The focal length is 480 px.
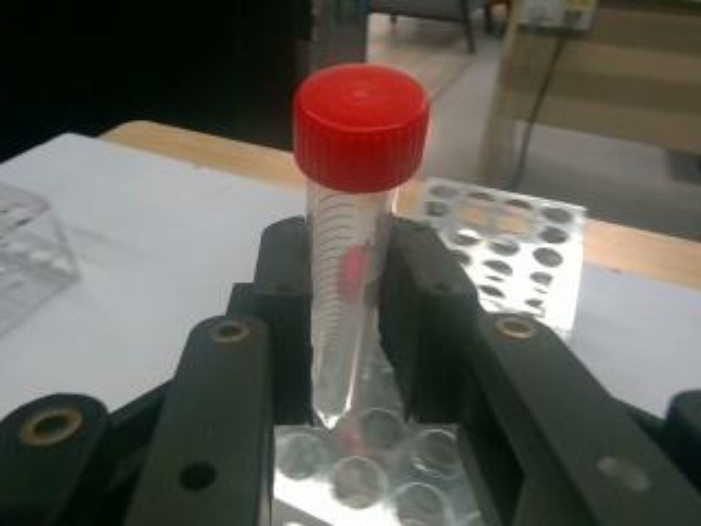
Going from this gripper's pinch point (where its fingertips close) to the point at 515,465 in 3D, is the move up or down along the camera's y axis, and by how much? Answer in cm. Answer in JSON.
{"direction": "down", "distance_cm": 2.1}

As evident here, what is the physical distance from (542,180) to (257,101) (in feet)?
3.572

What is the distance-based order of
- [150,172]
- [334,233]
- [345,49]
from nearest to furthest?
[334,233], [150,172], [345,49]

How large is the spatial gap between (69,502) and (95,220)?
16.72 inches

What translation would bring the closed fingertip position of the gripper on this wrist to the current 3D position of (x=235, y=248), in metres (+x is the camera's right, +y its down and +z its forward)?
(-0.095, -0.020, 0.276)

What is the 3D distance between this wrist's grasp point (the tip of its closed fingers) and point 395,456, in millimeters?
93

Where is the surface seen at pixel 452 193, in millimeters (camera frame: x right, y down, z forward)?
(67, -46, 325)

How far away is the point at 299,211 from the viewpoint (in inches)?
17.12

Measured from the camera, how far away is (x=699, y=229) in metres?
1.621

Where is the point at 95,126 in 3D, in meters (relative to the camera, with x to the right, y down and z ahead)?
(-0.527, -0.283, 0.937)

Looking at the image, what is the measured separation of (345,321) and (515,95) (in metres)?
1.493

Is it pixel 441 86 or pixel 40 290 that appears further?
pixel 441 86

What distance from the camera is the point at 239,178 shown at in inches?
18.81

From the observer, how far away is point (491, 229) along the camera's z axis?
29.4 cm

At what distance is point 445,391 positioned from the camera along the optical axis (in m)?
0.084

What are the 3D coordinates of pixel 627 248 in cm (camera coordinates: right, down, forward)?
(24.2, -1.3, 43.8)

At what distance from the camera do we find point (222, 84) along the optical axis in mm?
1272

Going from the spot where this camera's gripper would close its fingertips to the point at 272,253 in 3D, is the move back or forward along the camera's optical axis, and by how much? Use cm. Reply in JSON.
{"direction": "back", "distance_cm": 2.6}

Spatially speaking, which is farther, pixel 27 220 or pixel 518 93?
pixel 518 93

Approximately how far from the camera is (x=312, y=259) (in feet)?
0.284

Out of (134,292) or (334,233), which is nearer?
(334,233)

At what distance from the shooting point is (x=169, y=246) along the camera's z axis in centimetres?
38.7

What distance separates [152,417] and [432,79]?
294.6cm

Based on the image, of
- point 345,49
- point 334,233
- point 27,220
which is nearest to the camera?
point 334,233

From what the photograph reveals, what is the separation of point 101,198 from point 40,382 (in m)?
0.219

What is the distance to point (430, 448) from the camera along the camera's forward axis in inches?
7.15
